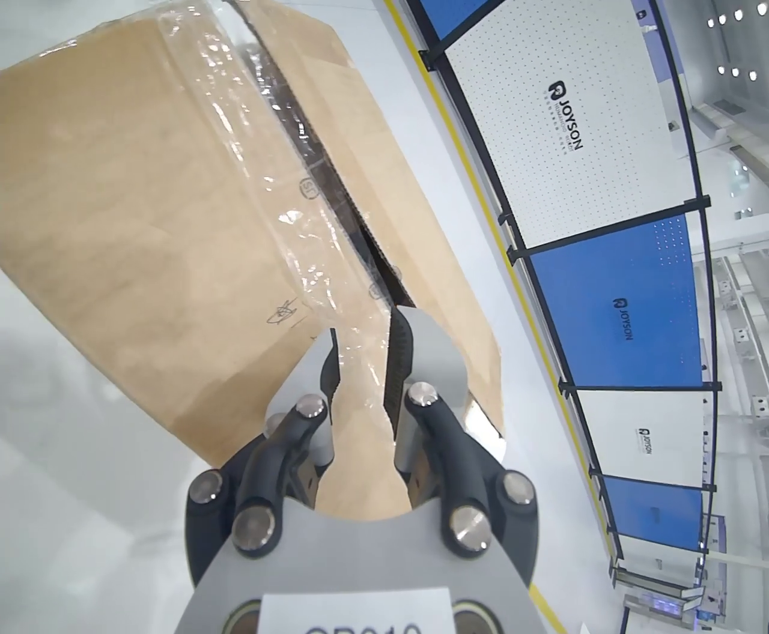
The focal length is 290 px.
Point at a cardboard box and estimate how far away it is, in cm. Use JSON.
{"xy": [175, 230], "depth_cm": 11.7}
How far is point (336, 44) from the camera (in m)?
0.193
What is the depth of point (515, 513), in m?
0.061
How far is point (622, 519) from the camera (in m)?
3.403
